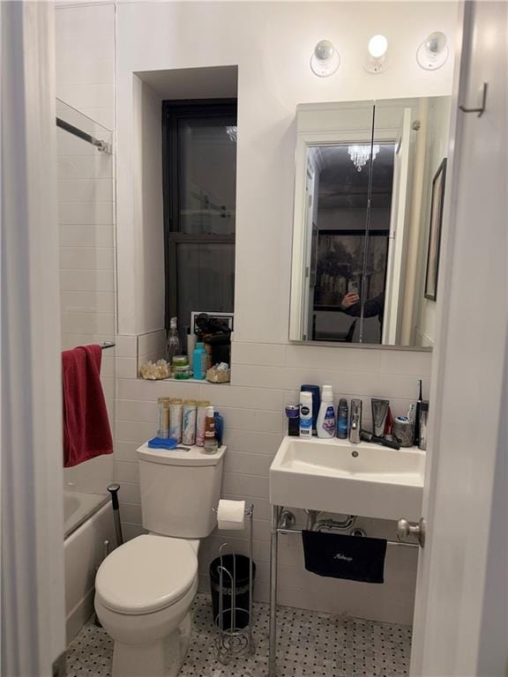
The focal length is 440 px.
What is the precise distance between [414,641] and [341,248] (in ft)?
4.56

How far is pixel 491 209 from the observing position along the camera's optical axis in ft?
2.00

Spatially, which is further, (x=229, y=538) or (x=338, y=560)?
(x=229, y=538)

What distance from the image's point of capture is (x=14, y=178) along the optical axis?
542 millimetres

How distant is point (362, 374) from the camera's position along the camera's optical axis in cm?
193

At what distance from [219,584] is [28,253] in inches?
71.5

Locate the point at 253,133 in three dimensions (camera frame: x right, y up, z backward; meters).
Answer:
(0.00, 0.89, -1.91)

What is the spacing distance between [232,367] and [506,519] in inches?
62.4

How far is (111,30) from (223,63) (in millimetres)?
538

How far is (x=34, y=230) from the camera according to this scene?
57cm

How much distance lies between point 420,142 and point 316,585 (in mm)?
1992

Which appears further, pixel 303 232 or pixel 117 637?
pixel 303 232

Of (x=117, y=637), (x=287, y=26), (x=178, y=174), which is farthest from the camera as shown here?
(x=178, y=174)

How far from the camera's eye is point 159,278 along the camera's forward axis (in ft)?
7.61

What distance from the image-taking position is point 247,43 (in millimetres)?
1860

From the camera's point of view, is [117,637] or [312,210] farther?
[312,210]

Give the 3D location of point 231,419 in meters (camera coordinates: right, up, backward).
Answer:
(-0.10, -0.37, -2.05)

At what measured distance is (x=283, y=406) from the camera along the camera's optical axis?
6.56ft

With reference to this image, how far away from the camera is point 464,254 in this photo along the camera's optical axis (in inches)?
29.4

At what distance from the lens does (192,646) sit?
186cm

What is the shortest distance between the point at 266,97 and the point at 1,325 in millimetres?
1708

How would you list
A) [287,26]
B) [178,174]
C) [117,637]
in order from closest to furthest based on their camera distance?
[117,637], [287,26], [178,174]

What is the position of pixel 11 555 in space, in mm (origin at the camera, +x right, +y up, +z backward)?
(-315, -283, -575)
